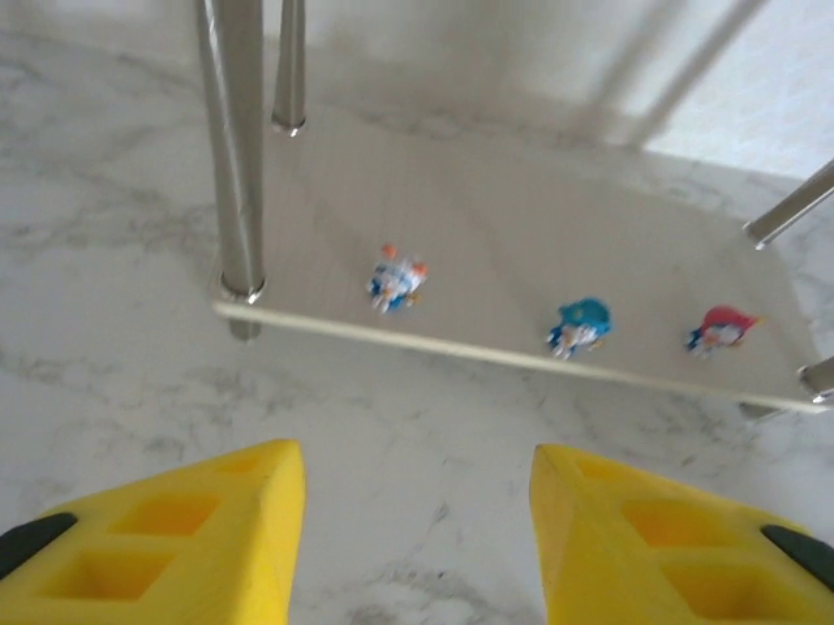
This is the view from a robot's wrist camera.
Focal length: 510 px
1. If we only count the gripper's forward direction, how far is the silver shelf leg at pixel (230, 25) from the fingertips (cm)? No need to be exact. Return JSON.
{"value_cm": 14}
2. In the gripper's own coordinates, how far up or down is the silver shelf leg at pixel (230, 25) from its approach axis (cm)? No need to be exact. Return JSON. Count up as positive.
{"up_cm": 7}
3. How much left-right adjustment before the fingers are lined up with the silver shelf leg at pixel (230, 25) (cm)? No need to be exact. Return JSON. Count right as positive.
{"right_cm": -7}
